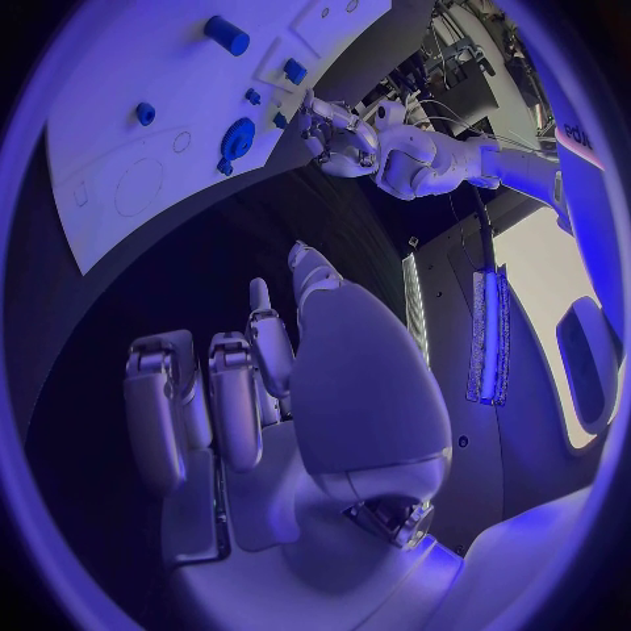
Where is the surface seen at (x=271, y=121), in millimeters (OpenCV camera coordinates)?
(-70, -281, 242)

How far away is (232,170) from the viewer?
0.781 feet

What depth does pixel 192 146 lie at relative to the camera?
0.151 metres

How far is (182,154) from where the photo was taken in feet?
0.479

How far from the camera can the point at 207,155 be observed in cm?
18.7

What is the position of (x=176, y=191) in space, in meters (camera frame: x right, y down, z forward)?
(-0.187, -0.140, 0.183)

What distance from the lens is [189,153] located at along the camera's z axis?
15.6cm

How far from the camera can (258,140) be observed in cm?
26.1

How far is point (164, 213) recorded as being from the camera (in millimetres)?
195

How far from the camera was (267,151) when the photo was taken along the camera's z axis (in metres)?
0.323

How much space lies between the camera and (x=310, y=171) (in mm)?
1345

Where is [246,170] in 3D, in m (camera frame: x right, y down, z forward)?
(-0.137, -0.249, 0.317)
